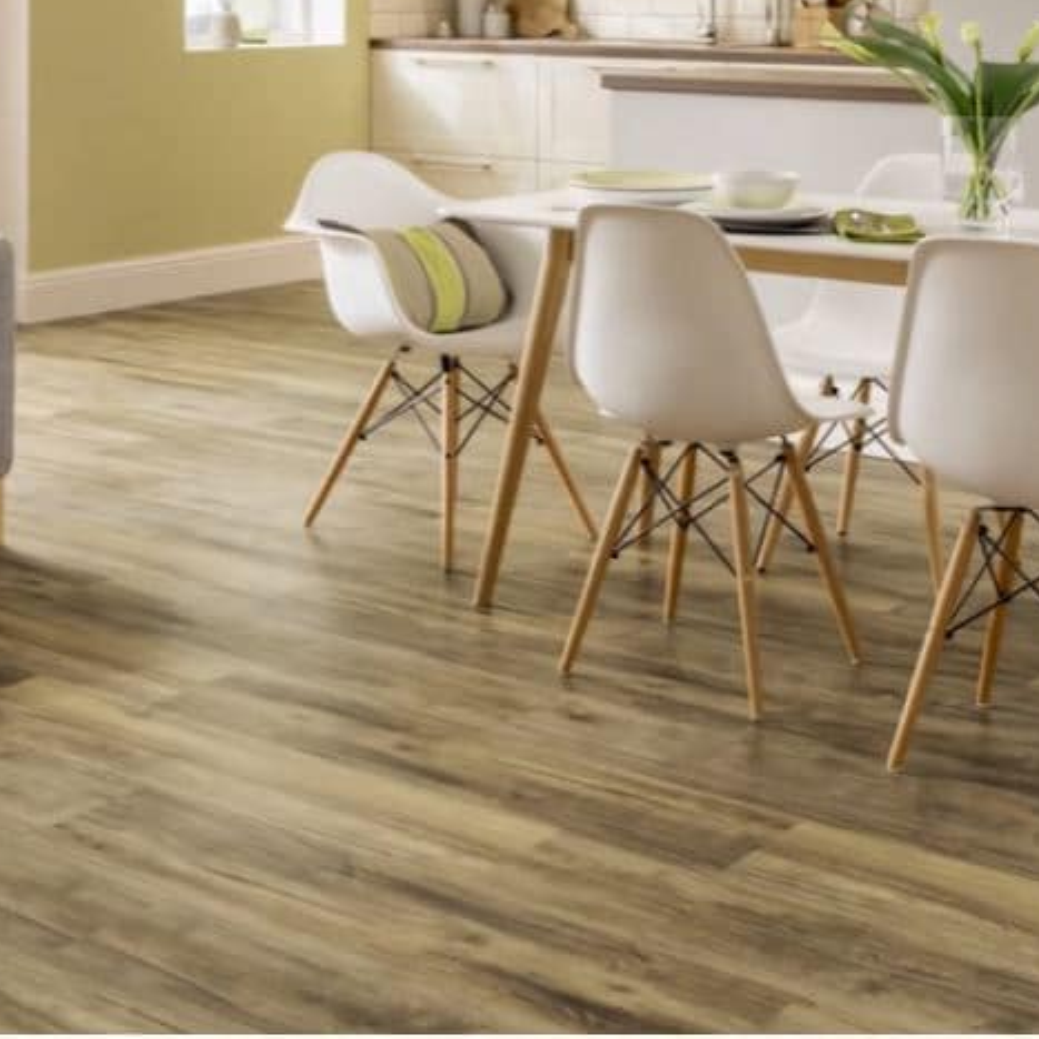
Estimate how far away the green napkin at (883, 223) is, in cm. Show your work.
Opposite edges: (831, 223), (924, 230)
True span ≈ 15.8 cm
Apparent span = sqrt((924 - 831)^2 + (230 - 223)^2) = 93 px
Focal length ≈ 2400 px
Distance from the camera = focal length * true span / apparent span = 2400 * 15.8 / 93 = 407.7 cm
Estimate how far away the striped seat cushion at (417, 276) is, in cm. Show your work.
Opposite edges: (315, 221), (507, 311)
True span ≈ 43.6 cm
Apparent span = sqrt((507 - 315)^2 + (311 - 221)^2) = 212 px
Distance from the camera = focal length * true span / apparent span = 2400 * 43.6 / 212 = 493.6 cm
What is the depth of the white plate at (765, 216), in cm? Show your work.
Opposite edges: (684, 209), (829, 212)
True span ≈ 25.4 cm
Apparent span = sqrt((829 - 684)^2 + (212 - 209)^2) = 145 px
Distance from the camera = focal length * true span / apparent span = 2400 * 25.4 / 145 = 420.4 cm
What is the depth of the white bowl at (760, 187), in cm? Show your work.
Opposite edges: (713, 189), (797, 189)
True span ≈ 15.2 cm
Apparent span = 797 - 713 = 84 px
Distance from the camera = focal length * true span / apparent span = 2400 * 15.2 / 84 = 434.3 cm
